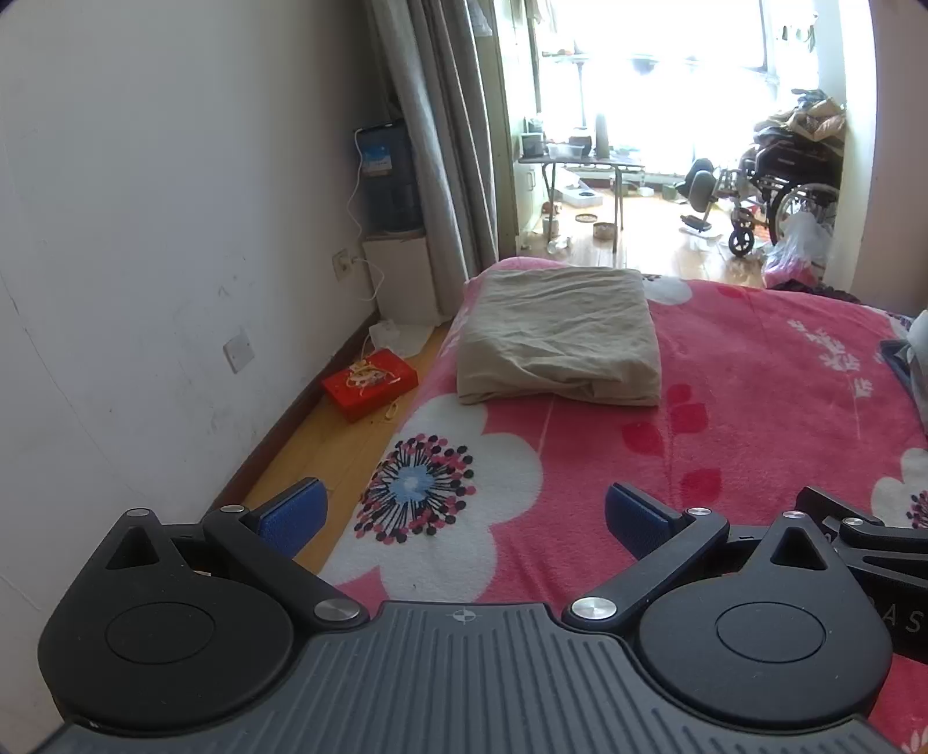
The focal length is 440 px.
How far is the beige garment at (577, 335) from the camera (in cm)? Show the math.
Real span ≈ 23.0 cm
Edges: (461, 334), (655, 337)
Apparent span = sqrt((655 - 461)^2 + (337 - 334)^2) = 194 px
Distance from the camera = focal length * real span / apparent span = 440 * 23.0 / 194 = 52.2 cm
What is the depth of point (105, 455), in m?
0.647
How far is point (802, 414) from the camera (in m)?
0.386
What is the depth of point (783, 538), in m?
0.074
